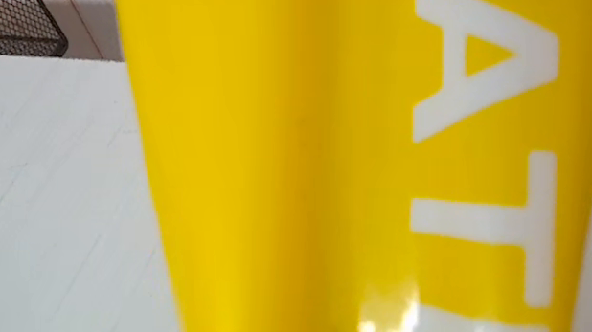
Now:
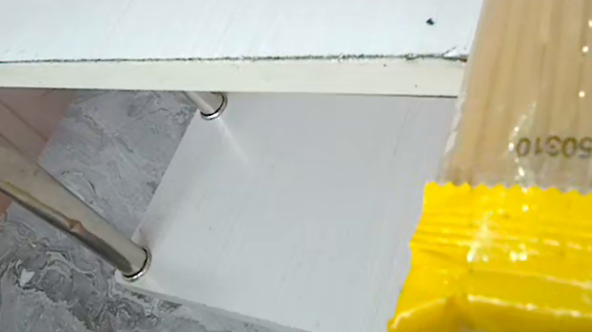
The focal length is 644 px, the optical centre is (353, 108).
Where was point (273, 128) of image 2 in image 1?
out of view
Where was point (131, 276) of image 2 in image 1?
out of view
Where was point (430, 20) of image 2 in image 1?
out of view
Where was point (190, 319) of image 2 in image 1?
out of view
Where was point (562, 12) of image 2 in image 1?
out of view
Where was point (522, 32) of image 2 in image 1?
out of view
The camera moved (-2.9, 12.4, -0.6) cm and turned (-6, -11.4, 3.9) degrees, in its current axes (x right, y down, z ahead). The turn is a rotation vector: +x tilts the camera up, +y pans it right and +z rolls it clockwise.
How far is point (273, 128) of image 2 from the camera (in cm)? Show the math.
In image 1: out of view, so can't triangulate
Depth ≈ 58.9 cm
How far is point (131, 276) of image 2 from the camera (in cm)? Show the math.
In image 1: out of view, so can't triangulate
Depth ≈ 55.3 cm
